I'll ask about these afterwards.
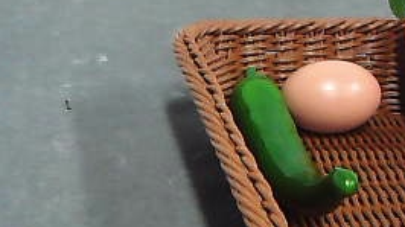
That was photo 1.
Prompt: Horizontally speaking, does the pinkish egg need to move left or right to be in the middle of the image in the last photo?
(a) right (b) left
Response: b

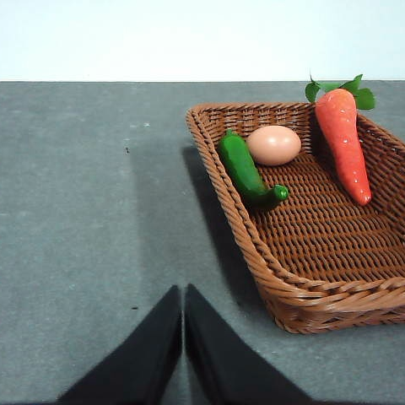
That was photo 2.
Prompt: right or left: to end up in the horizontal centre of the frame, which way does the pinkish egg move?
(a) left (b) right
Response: a

